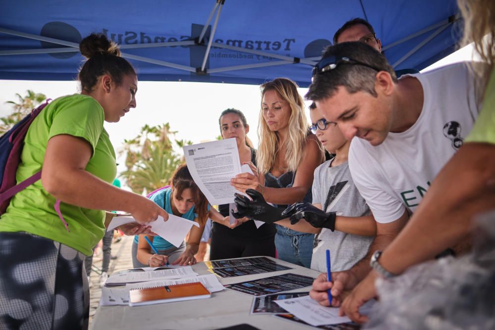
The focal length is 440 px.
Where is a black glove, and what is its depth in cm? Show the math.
Pixel: (256, 208)
Edge pixels: (234, 200), (283, 217)
Apparent size = √((283 - 234)² + (217 - 200)²) = 52 px
Physical size ≈ 19.0 cm
Depth = focal length × physical size / apparent size = 440 × 19.0 / 52 = 160.8 cm
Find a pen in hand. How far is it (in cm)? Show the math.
Pixel: (328, 276)
Edge pixels: (328, 250), (330, 306)
Apparent size = √((330 - 328)² + (306 - 250)²) = 56 px
Physical size ≈ 14.1 cm
Depth = focal length × physical size / apparent size = 440 × 14.1 / 56 = 110.8 cm
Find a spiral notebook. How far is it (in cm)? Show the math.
Pixel: (168, 294)
Edge pixels: (129, 298), (208, 291)
Apparent size = √((208 - 129)² + (298 - 291)²) = 79 px
Physical size ≈ 21.4 cm
Depth = focal length × physical size / apparent size = 440 × 21.4 / 79 = 119.2 cm
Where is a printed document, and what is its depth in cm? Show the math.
Pixel: (317, 310)
Edge pixels: (275, 302), (367, 312)
Apparent size = √((367 - 275)² + (312 - 302)²) = 93 px
Physical size ≈ 21.8 cm
Depth = focal length × physical size / apparent size = 440 × 21.8 / 93 = 103.1 cm
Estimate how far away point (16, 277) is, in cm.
107.4
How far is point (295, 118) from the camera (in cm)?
197.3
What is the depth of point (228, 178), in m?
1.718
